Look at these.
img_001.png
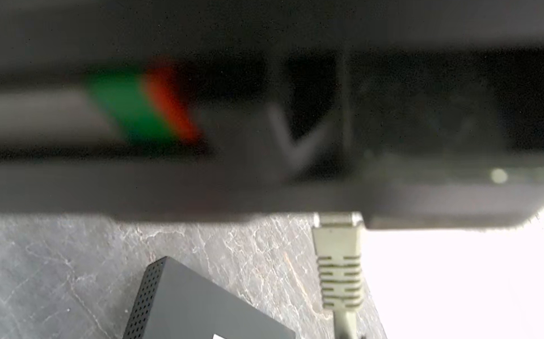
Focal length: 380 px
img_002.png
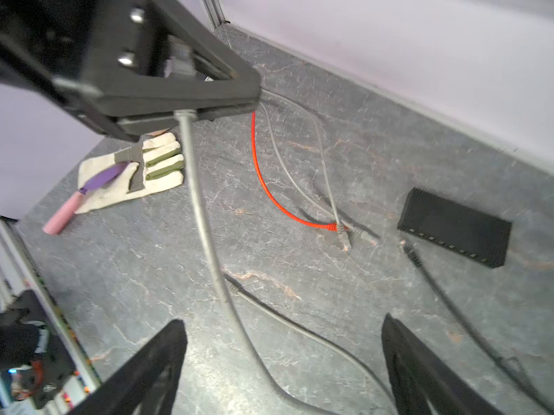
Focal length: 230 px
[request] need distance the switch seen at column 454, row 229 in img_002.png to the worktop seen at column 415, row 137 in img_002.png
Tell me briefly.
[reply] Straight line: 181 millimetres.
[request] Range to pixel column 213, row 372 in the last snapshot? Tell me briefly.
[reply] Roughly 370 millimetres from the viewpoint.
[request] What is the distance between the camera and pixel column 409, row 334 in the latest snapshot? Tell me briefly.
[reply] Maybe 83 millimetres.
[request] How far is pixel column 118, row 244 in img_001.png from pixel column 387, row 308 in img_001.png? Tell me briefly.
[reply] Roughly 462 millimetres in a straight line.
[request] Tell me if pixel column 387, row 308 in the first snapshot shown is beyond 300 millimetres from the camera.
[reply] Yes.
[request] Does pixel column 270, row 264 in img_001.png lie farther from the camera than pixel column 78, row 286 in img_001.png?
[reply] Yes.
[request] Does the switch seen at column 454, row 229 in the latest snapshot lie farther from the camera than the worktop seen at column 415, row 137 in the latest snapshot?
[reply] No.
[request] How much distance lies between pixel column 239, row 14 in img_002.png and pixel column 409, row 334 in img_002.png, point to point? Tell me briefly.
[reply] Roughly 773 millimetres.
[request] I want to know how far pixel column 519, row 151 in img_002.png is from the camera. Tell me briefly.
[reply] Approximately 392 millimetres.
